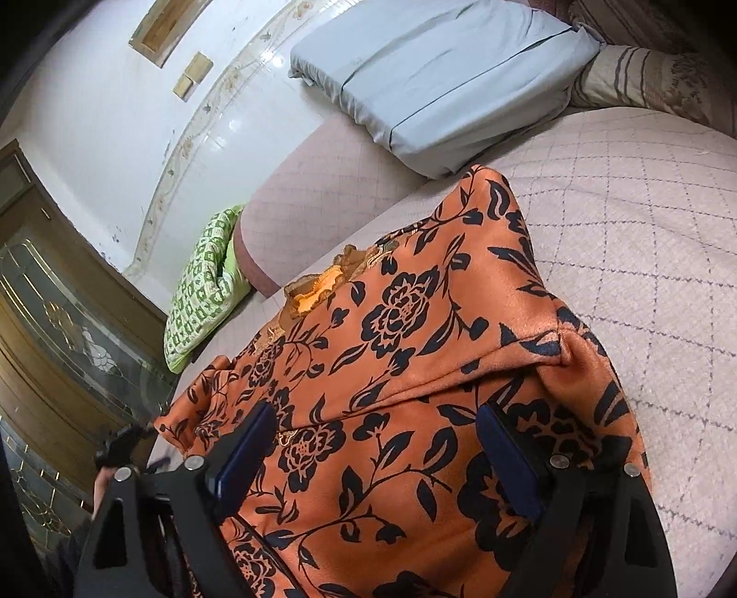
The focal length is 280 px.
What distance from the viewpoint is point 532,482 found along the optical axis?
0.204 ft

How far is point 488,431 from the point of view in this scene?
0.099m

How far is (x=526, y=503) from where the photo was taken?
62 mm

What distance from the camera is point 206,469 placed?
0.067 metres

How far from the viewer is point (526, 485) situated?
2.57 inches

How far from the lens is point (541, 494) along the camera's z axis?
0.058m

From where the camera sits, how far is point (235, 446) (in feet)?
0.261

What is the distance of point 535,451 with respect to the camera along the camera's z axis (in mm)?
73

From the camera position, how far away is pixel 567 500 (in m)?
0.050
